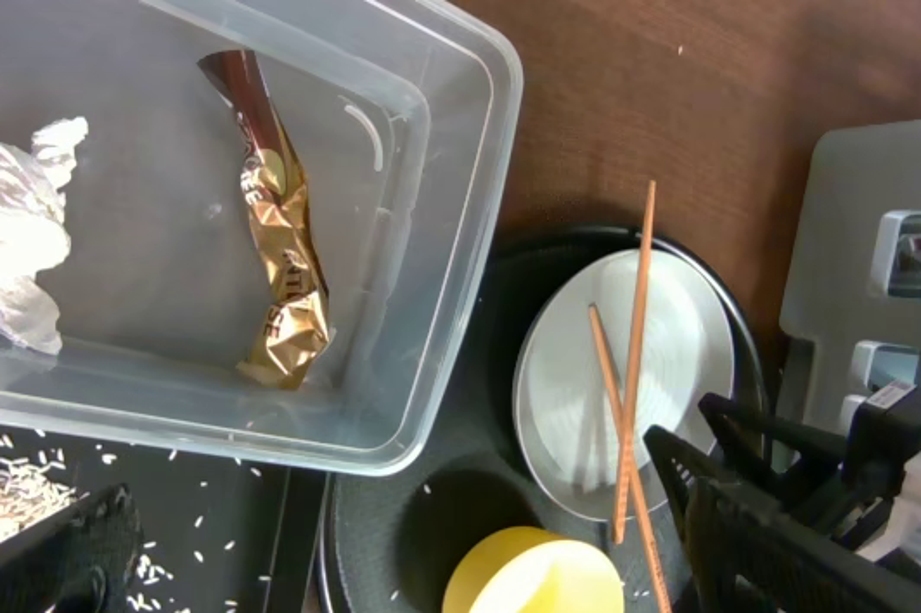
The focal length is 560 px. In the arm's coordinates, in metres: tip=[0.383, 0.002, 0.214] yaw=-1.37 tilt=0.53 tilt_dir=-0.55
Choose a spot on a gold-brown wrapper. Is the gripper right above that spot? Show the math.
Gold-brown wrapper: at (295, 338)
Spot straight below the gripper: (265, 351)
Error right in the picture: about 0.014 m
Error up in the picture: about 0.006 m
Picture right, in the arm's axes = (cos(yaw), sin(yaw)) = (cos(-1.37), sin(-1.37)) = (0.199, -0.980)
Picture up, in the arm's axes = (-sin(yaw), cos(yaw)) = (0.980, 0.199)
Move = error right * picture right + error up * picture up = 0.014 * (0.199, -0.980) + 0.006 * (0.980, 0.199) = (0.009, -0.013) m
Goal = tip + move = (0.383, 0.002) + (0.009, -0.013) = (0.392, -0.011) m
Length of the move = sqrt(0.009^2 + (-0.013)^2) = 0.016 m
Lined up (within 0.02 m)? 0.016 < 0.02, so yes
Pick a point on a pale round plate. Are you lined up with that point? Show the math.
Pale round plate: at (560, 406)
Spot straight below the gripper: (265, 351)
Error right in the picture: about 0.195 m
Error up in the picture: about -0.049 m
Picture right, in the arm's axes = (cos(yaw), sin(yaw)) = (cos(-1.37), sin(-1.37)) = (0.199, -0.980)
Picture up, in the arm's axes = (-sin(yaw), cos(yaw)) = (0.980, 0.199)
Move = error right * picture right + error up * picture up = 0.195 * (0.199, -0.980) + (-0.049) * (0.980, 0.199) = (-0.009, -0.201) m
Goal = tip + move = (0.383, 0.002) + (-0.009, -0.201) = (0.374, -0.199) m
Length of the move = sqrt((-0.009)^2 + (-0.201)^2) = 0.201 m
Lined up (within 0.02 m)? 0.201 >= 0.02, so no
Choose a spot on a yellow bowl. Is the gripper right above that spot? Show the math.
Yellow bowl: at (532, 577)
Spot straight below the gripper: (265, 351)
Error right in the picture: about 0.179 m
Error up in the picture: about -0.168 m
Picture right, in the arm's axes = (cos(yaw), sin(yaw)) = (cos(-1.37), sin(-1.37)) = (0.199, -0.980)
Picture up, in the arm's axes = (-sin(yaw), cos(yaw)) = (0.980, 0.199)
Move = error right * picture right + error up * picture up = 0.179 * (0.199, -0.980) + (-0.168) * (0.980, 0.199) = (-0.129, -0.209) m
Goal = tip + move = (0.383, 0.002) + (-0.129, -0.209) = (0.254, -0.207) m
Length of the move = sqrt((-0.129)^2 + (-0.209)^2) = 0.246 m
Lined up (within 0.02 m)? 0.246 >= 0.02, so no
